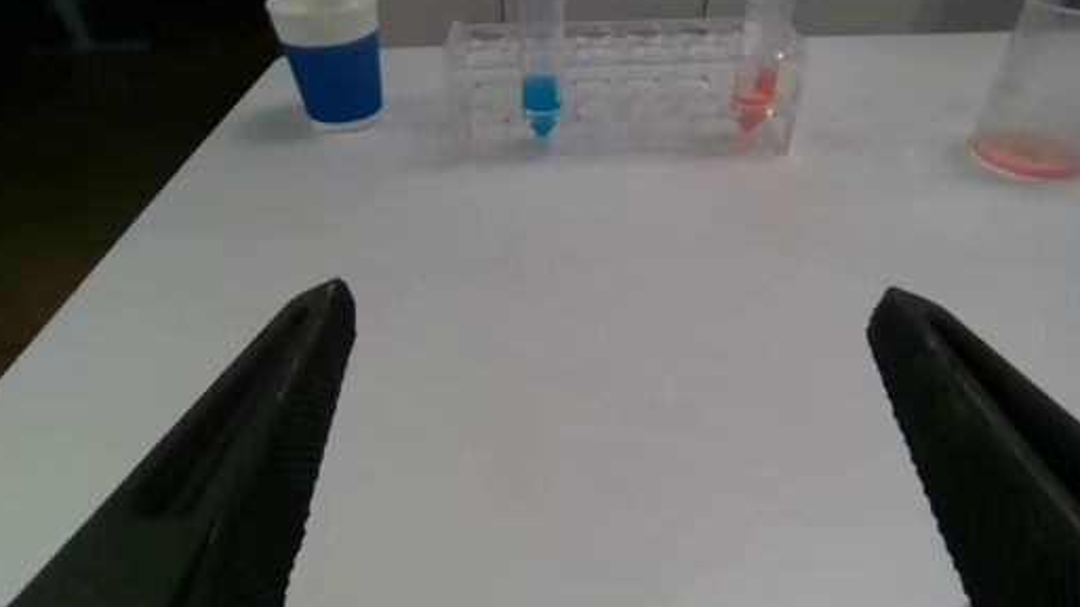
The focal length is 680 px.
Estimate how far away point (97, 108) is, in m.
2.489
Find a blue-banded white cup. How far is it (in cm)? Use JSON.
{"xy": [323, 13], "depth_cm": 46.1}
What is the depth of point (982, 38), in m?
0.649
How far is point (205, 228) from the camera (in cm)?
42.6
